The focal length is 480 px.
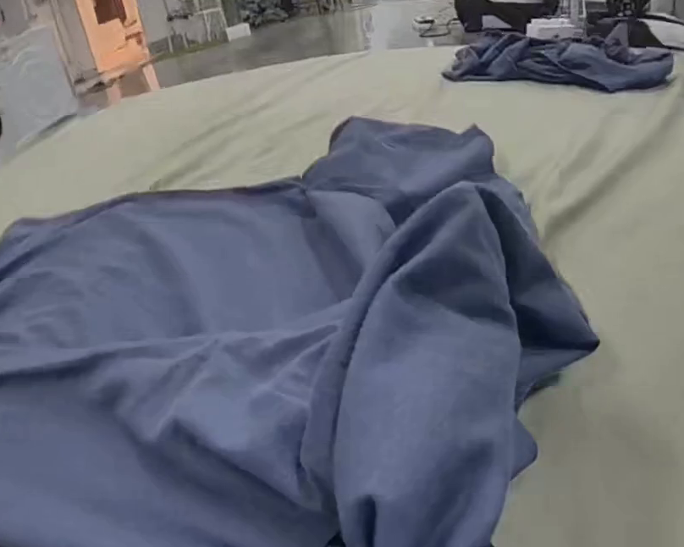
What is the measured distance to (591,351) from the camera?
0.695ft

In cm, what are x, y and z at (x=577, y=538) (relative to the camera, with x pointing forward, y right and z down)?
(15.2, 9.0, 10.2)

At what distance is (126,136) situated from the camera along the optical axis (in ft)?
2.572

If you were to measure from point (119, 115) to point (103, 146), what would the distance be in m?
0.249

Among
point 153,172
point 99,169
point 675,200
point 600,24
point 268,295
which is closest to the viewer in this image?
point 268,295

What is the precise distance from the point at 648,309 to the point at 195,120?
2.325 feet

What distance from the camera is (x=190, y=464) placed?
0.525 ft

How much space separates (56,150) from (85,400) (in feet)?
2.922

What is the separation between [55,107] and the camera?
264.9 centimetres

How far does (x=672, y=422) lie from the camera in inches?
7.15

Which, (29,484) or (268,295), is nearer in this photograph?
(29,484)

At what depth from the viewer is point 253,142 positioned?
582 mm

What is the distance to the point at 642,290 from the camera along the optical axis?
25.6 centimetres

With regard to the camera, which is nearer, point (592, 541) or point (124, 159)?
point (592, 541)

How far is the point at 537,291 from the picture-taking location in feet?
0.623

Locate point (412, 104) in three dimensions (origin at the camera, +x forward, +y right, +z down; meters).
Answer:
(0.601, 0.087, -0.221)

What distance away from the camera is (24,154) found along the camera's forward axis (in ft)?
3.204

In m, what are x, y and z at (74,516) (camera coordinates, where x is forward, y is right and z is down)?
(0.164, -0.115, 0.095)

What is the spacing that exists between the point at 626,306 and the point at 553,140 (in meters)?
0.264

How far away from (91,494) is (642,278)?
324 millimetres

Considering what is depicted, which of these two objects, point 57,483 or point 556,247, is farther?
point 556,247

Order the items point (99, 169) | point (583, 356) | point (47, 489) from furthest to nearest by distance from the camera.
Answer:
point (99, 169) → point (583, 356) → point (47, 489)

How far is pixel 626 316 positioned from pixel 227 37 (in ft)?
21.514
